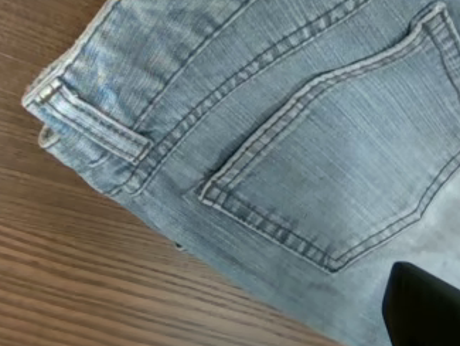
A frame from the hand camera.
Question: How far off is the denim from whoever took this picture?
A) 42.3cm B) 10.0cm C) 20.6cm D) 4.9cm
Answer: C

Question: left or right to line up w/ the denim?
A) left B) right
Answer: B

